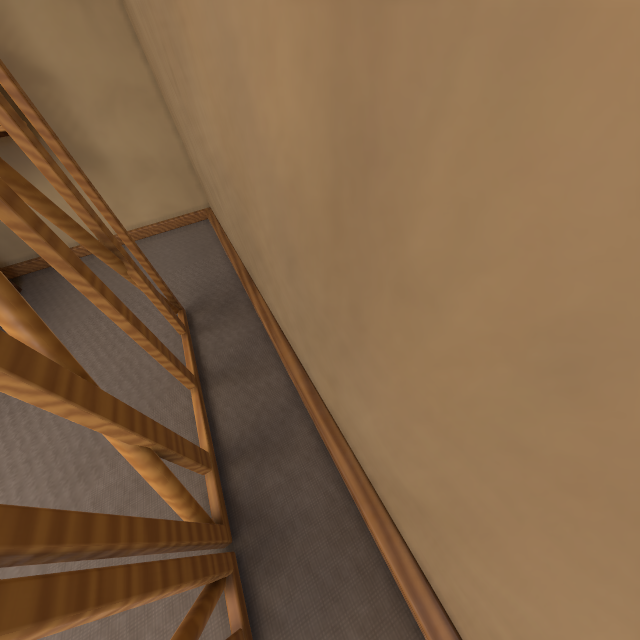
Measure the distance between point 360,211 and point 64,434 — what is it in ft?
5.145

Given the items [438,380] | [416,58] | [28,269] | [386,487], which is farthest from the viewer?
[28,269]

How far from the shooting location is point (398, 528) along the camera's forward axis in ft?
2.219

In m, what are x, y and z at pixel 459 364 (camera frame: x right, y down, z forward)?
(0.106, 0.034, 0.181)

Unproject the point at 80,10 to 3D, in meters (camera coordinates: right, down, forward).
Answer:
(-1.486, -1.921, 1.478)

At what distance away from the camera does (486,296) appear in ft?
0.451

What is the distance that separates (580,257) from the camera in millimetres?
95

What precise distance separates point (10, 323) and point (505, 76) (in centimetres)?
71.9

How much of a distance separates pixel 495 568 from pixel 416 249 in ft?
1.191

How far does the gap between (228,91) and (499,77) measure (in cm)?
47.0

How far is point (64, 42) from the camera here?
1519 mm

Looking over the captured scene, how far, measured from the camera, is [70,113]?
1.698 m

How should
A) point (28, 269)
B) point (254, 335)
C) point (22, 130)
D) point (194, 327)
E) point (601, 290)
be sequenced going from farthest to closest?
1. point (28, 269)
2. point (194, 327)
3. point (254, 335)
4. point (22, 130)
5. point (601, 290)

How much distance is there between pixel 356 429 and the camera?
24.38 inches

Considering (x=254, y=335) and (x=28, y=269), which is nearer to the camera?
(x=254, y=335)

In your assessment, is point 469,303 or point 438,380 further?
point 438,380

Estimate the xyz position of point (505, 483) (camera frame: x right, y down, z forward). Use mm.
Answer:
(149, 131, 191)

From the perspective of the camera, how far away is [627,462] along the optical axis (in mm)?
110

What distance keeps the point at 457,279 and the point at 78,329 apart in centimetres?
213.2

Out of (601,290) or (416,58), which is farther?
(416,58)

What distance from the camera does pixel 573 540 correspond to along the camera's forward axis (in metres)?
0.155

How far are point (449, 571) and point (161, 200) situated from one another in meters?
2.967

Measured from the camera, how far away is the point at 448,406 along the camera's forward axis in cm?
21.6
